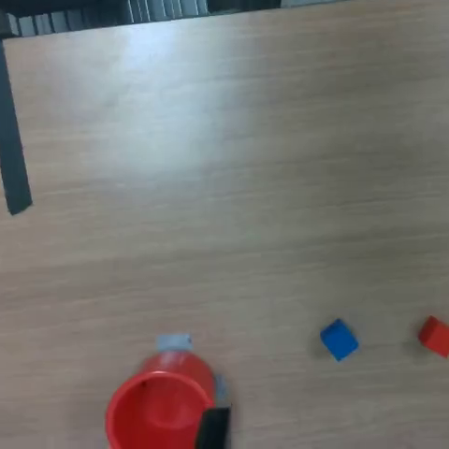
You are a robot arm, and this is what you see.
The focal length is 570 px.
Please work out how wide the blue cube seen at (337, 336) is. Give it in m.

Width-wise, the blue cube seen at (337, 336) comes in at 0.026 m.

